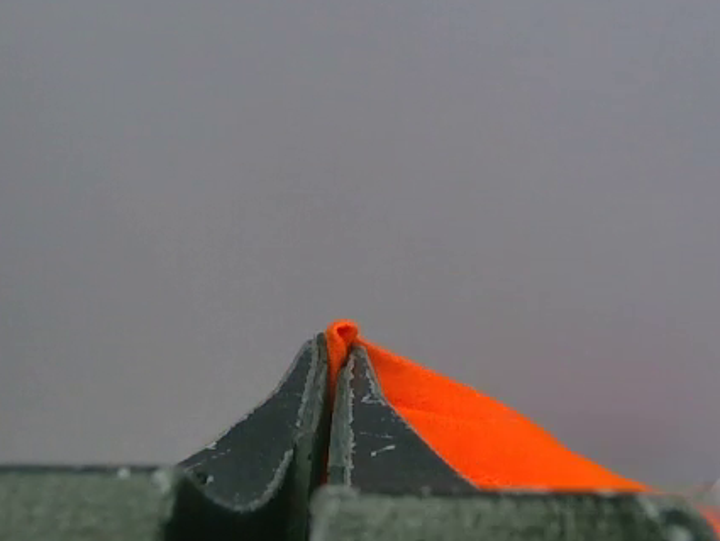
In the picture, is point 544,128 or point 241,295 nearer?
point 544,128

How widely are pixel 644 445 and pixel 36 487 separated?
1000mm

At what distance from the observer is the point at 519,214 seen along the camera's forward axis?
0.644 m

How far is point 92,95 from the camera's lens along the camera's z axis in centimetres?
50.4

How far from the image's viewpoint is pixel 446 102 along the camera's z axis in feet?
1.843

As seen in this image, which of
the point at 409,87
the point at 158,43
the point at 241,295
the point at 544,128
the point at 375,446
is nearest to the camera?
the point at 375,446

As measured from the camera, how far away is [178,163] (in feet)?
1.802

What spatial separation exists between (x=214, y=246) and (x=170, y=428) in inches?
9.34

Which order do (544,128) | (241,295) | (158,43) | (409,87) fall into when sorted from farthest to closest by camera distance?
(241,295) > (544,128) > (409,87) > (158,43)

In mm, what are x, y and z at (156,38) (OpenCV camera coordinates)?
(-149, -170, 488)

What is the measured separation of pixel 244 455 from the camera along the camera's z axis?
3.30 inches

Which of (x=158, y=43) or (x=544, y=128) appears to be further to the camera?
(x=544, y=128)

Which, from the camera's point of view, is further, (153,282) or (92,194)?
(153,282)

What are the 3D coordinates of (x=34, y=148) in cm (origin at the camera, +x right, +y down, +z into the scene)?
(-25.5, -9.6, 52.0)

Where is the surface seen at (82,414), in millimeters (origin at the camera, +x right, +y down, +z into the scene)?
(-289, 150, 686)

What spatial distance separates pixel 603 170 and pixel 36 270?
1.737ft

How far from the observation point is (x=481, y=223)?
64.1 cm

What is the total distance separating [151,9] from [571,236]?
1.449ft

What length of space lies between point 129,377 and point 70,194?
211 mm

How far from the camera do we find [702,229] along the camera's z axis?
701mm

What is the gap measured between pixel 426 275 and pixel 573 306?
18.5cm

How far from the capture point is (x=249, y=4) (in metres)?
0.486

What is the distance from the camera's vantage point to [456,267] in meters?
0.667
